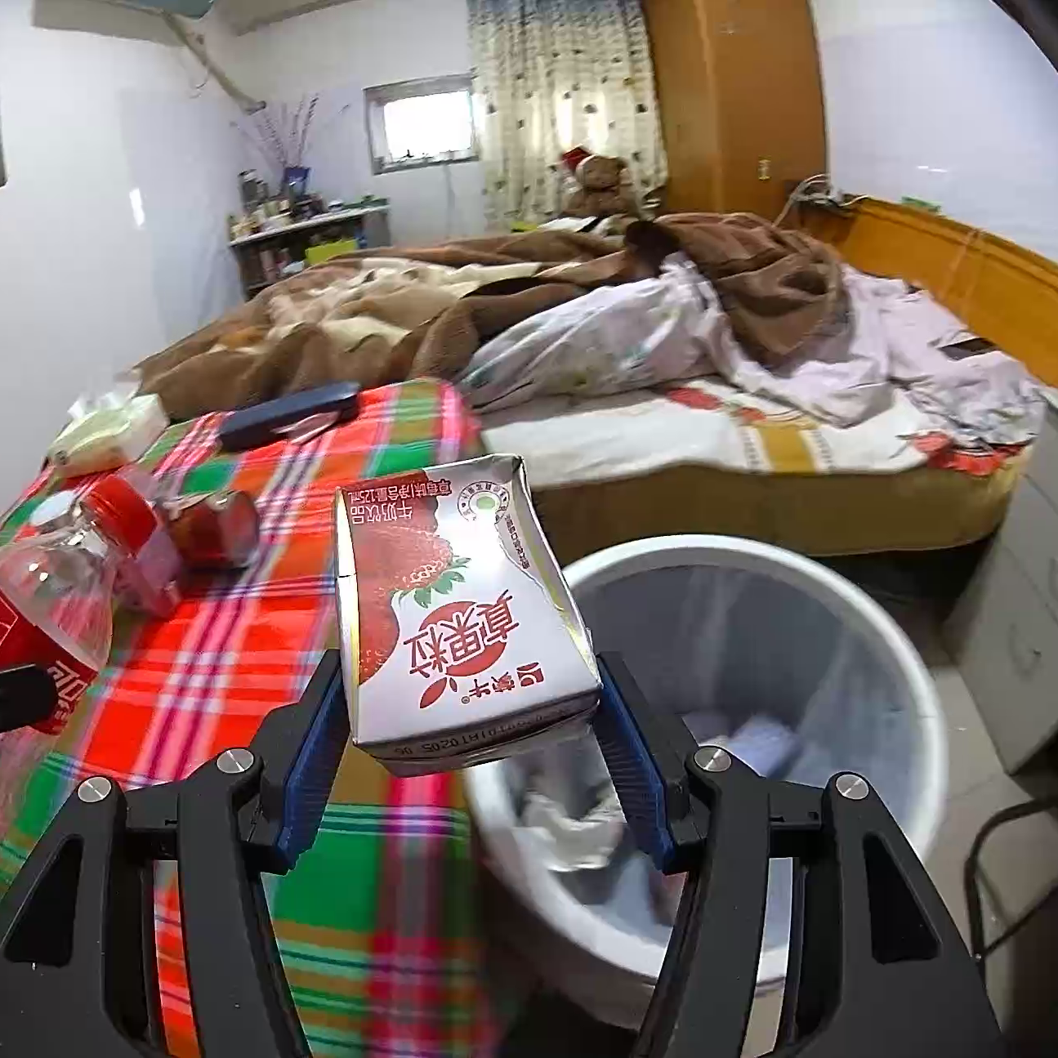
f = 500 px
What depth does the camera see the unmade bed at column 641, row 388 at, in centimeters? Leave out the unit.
70.0

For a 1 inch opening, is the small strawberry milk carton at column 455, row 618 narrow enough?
No

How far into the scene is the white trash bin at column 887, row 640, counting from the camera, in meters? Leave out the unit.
0.195

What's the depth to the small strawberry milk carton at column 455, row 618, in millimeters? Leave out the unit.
103

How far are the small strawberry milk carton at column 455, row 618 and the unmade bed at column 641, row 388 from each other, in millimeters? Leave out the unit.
697

